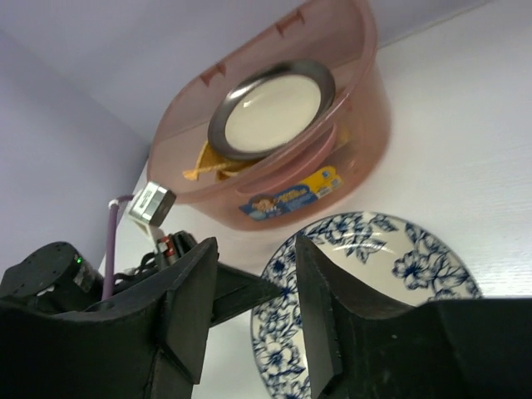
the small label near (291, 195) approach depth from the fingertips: 20.5 centimeters
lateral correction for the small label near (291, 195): Right
